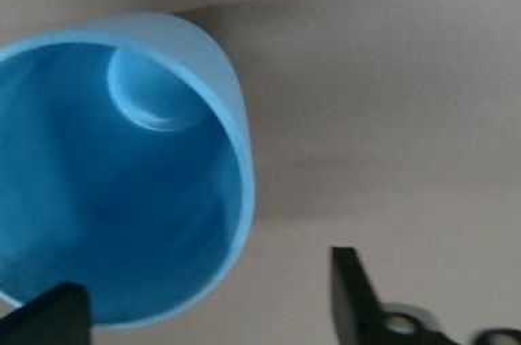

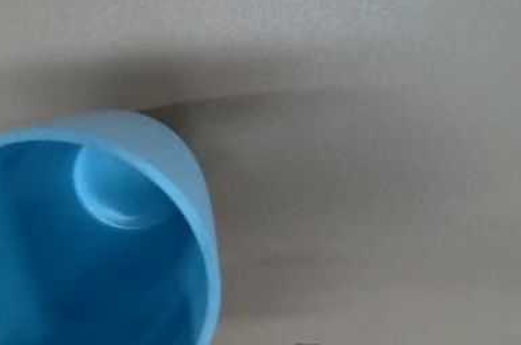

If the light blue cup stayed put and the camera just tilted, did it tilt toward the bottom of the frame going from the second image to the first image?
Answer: yes
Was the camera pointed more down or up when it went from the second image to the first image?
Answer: down
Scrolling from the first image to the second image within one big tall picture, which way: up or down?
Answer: up
